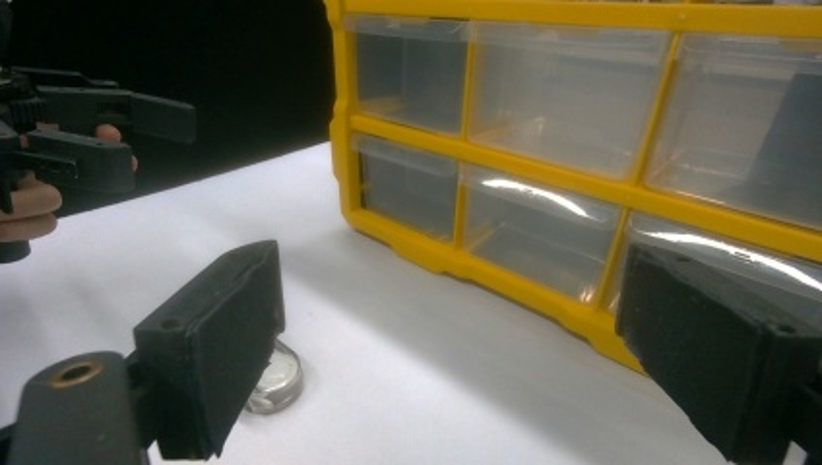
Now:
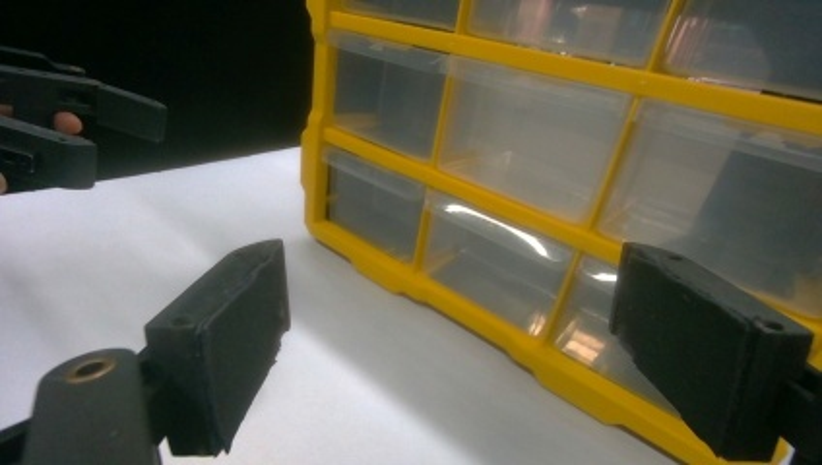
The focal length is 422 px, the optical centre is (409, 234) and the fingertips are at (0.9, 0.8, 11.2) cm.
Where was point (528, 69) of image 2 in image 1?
[553, 22]
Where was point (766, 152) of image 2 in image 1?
out of view
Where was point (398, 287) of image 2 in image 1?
[440, 267]
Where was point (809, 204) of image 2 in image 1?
out of view
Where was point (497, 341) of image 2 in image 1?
[547, 312]
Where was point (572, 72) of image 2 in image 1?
[602, 17]
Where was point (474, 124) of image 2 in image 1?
[502, 91]
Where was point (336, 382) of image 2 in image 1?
[384, 364]
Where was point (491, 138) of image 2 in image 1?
[521, 104]
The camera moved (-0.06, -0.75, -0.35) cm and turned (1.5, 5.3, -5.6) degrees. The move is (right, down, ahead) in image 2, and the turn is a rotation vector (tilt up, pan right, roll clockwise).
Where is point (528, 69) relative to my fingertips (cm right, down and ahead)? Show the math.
Same point in image 1: (553, 22)
Lens distortion: small
Without the rotation = (553, 22) rotated by (-1.5, -5.3, 5.6) degrees = (528, 54)
Disparity in y = 54 - 69 = -15 px
Pixels from centre = 54 - 234 = -180 px
Depth = (focal length × move down - pixels from centre × move ahead) / disparity = (422 × (-0.75) - (-180) × (-0.35)) / (-15) = (-316.5 - 63) / (-15) = -379.5 / (-15) = 25.3 cm
Right of the camera = (x - centre x) × depth / focal length = (528 - 409) × 25.3 / 422 = 7.1 cm
Down from the camera = (y - centre y) × depth / focal length = (69 - 234) × 25.3 / 422 = -9.9 cm
From the fingertips = (right, down, depth) - fingertips = (7.1, -9.9, 25.3) - (0.9, 0.8, 11.2) = (6.2, -10.7, 14.1) cm
Between the fingers? no
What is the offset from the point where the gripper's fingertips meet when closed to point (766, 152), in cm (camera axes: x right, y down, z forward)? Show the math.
Same point in image 1: out of view, so can't triangulate
Depth by eye ≈ 18.8 cm
Right of the camera ≈ 16.1 cm
Down from the camera ≈ -3.7 cm
From the fingertips = (right, down, depth) - fingertips = (16.1, -3.7, 18.8) - (0.9, 0.8, 11.2) = (15.2, -4.5, 7.6) cm
Between the fingers? no
